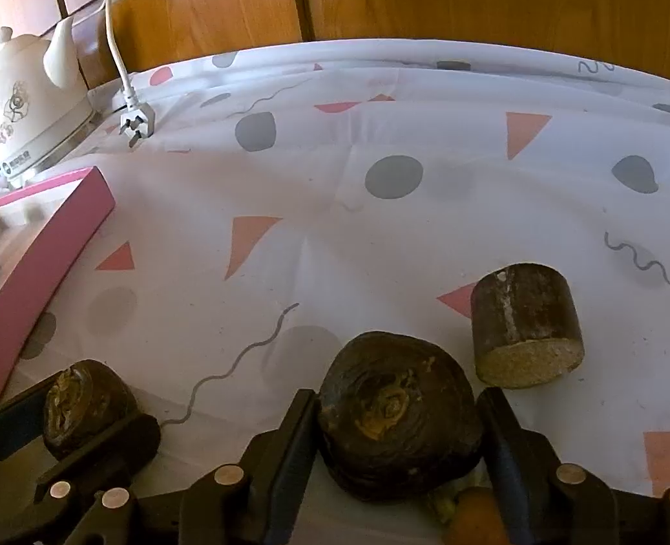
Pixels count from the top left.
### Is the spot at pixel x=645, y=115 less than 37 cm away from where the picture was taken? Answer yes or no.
yes

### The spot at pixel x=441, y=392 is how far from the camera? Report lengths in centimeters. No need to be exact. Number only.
9

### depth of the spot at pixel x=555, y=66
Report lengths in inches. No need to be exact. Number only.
10

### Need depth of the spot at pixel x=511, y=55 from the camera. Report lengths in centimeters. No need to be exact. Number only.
28

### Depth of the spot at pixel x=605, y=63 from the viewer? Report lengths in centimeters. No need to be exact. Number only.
24

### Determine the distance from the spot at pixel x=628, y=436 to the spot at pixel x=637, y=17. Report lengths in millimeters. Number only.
340

